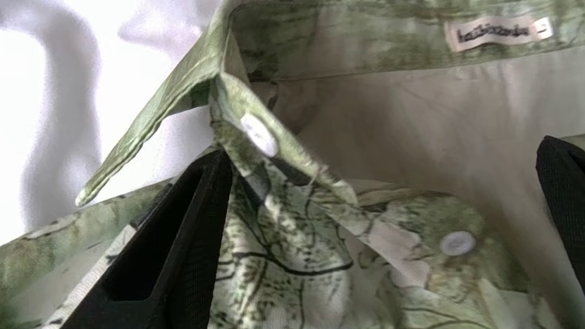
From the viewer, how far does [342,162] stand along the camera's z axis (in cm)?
20.2

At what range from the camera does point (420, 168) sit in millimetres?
203

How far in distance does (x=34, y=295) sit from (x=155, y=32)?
4.40 inches

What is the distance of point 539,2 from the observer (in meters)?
0.230

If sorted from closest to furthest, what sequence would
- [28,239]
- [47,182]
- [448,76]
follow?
1. [28,239]
2. [47,182]
3. [448,76]

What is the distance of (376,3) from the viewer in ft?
0.684

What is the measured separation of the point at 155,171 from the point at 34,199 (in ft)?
0.143

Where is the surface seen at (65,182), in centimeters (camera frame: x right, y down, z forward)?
(-8.5, 0.7, 18.3)

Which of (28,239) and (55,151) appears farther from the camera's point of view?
(55,151)

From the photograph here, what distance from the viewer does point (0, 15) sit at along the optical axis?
19.3 cm

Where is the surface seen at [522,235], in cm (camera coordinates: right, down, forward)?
(10.6, 3.3, 19.9)

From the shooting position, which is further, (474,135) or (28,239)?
(474,135)

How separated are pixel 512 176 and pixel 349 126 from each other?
0.082m

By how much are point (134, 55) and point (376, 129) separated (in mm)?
107

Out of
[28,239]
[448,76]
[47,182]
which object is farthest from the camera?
[448,76]

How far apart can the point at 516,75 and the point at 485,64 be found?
0.018m

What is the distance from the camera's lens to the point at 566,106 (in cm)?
22.1

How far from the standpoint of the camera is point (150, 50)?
200 mm

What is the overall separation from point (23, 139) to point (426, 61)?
175 mm

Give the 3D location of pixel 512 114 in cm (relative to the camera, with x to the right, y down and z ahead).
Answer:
(11.0, -2.5, 21.9)

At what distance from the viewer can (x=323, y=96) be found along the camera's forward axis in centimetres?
20.9

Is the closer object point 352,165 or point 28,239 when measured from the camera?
point 28,239

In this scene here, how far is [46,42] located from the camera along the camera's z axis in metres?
0.194
